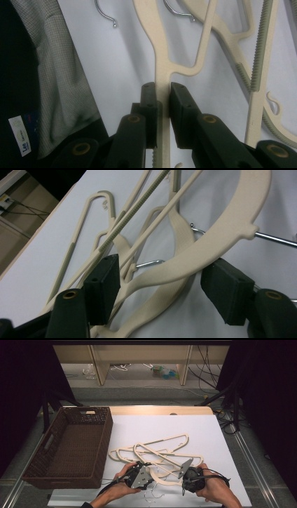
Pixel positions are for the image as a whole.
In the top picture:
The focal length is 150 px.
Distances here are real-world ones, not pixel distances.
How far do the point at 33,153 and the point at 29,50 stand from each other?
14.1 centimetres

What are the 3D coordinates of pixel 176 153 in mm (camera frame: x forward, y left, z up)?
(164, -32, -75)

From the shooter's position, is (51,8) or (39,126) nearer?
(51,8)

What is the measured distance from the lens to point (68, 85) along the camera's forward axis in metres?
0.206

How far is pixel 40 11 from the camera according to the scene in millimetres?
211

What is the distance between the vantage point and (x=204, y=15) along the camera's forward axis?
0.156 m

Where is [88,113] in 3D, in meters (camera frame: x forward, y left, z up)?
(0.243, 0.095, -0.047)

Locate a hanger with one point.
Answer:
(161, 59)

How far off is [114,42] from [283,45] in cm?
17.9

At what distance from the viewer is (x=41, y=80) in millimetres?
216

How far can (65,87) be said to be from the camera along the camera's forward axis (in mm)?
207

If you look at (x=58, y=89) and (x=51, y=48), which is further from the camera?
(x=58, y=89)

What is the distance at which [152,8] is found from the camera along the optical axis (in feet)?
0.291

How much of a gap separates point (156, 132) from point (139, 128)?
0.016 meters

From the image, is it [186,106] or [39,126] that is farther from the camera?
[39,126]

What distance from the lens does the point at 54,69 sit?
0.718 feet

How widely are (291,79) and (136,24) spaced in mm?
176

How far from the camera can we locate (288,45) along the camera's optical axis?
160 mm
